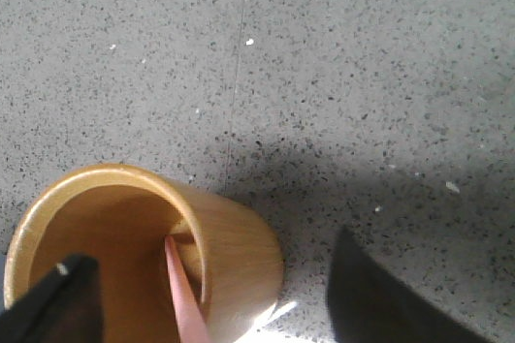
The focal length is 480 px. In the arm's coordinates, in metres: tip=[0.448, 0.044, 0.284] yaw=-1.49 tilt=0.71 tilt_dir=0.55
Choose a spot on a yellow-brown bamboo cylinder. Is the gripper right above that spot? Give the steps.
Yellow-brown bamboo cylinder: pixel (229, 251)
Where the gripper would land: (320, 280)
Error right in the image ≈ -0.014 m
Error up in the image ≈ 0.011 m
Image right, in the arm's axes = (cos(yaw), sin(yaw)) = (cos(-1.49), sin(-1.49)) = (0.081, -0.997)
Image up, in the arm's axes = (-sin(yaw), cos(yaw)) = (0.997, 0.081)
Move = error right * image right + error up * image up = -0.014 * (0.081, -0.997) + 0.011 * (0.997, 0.081) = (0.010, 0.015) m
New position = tip + move = (0.448, 0.044) + (0.010, 0.015) = (0.458, 0.059) m
Distance to move = sqrt(0.010^2 + 0.015^2) = 0.018 m
Lined up (within 0.02 m)? 0.018 < 0.02, so yes
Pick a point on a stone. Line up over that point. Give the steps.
Stone: pixel (240, 77)
Where the gripper would land: (320, 280)
Error right in the image ≈ -0.039 m
Error up in the image ≈ 0.126 m
Image right, in the arm's axes = (cos(yaw), sin(yaw)) = (cos(-1.49), sin(-1.49)) = (0.081, -0.997)
Image up, in the arm's axes = (-sin(yaw), cos(yaw)) = (0.997, 0.081)
Move = error right * image right + error up * image up = -0.039 * (0.081, -0.997) + 0.126 * (0.997, 0.081) = (0.122, 0.049) m
New position = tip + move = (0.448, 0.044) + (0.122, 0.049) = (0.570, 0.093) m
Distance to move = sqrt(0.122^2 + 0.049^2) = 0.131 m
Lined up already (within 0.02 m)? 0.131 >= 0.02, so no
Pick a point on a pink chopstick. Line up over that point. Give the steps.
Pink chopstick: pixel (187, 315)
Where the gripper would land: (320, 280)
Error right in the image ≈ -0.017 m
Error up in the image ≈ -0.009 m
Image right, in the arm's axes = (cos(yaw), sin(yaw)) = (cos(-1.49), sin(-1.49)) = (0.081, -0.997)
Image up, in the arm's axes = (-sin(yaw), cos(yaw)) = (0.997, 0.081)
Move = error right * image right + error up * image up = -0.017 * (0.081, -0.997) + (-0.009) * (0.997, 0.081) = (-0.010, 0.016) m
New position = tip + move = (0.448, 0.044) + (-0.010, 0.016) = (0.438, 0.060) m
Distance to move = sqrt((-0.010)^2 + 0.016^2) = 0.019 m
Lined up already (within 0.02 m)? 0.019 < 0.02, so yes
